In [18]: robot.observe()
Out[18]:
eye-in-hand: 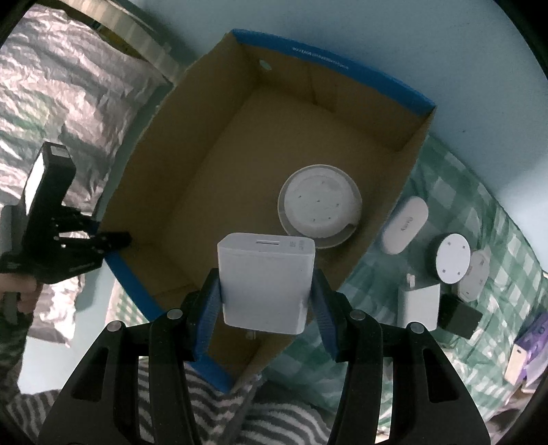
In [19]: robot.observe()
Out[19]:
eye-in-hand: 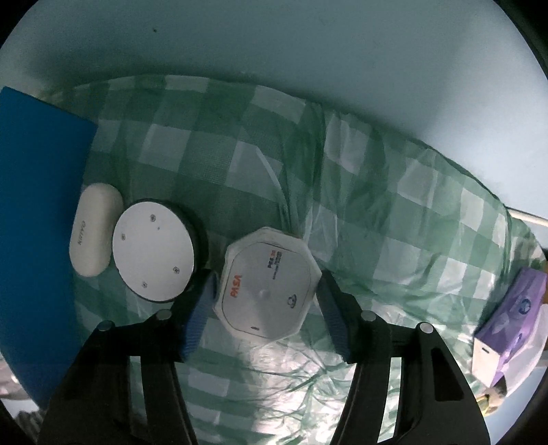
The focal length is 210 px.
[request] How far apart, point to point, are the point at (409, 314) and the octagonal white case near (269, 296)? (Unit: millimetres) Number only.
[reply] 116
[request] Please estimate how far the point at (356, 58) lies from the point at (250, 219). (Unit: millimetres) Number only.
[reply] 111
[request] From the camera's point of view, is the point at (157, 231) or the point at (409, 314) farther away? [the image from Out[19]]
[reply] point at (409, 314)
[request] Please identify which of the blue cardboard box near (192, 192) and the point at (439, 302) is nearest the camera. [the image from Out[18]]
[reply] point at (439, 302)
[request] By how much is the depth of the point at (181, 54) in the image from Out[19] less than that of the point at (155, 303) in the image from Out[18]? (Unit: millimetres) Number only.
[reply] 87
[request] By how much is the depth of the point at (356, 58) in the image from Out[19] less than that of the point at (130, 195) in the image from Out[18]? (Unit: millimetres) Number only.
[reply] 133
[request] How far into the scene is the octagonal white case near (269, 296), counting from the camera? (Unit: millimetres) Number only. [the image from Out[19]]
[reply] 109
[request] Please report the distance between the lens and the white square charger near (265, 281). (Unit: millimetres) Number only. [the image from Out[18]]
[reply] 105
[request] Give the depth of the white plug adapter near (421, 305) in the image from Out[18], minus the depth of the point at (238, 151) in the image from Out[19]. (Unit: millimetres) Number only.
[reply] 46
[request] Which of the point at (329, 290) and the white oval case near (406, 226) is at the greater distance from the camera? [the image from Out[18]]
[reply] white oval case near (406, 226)
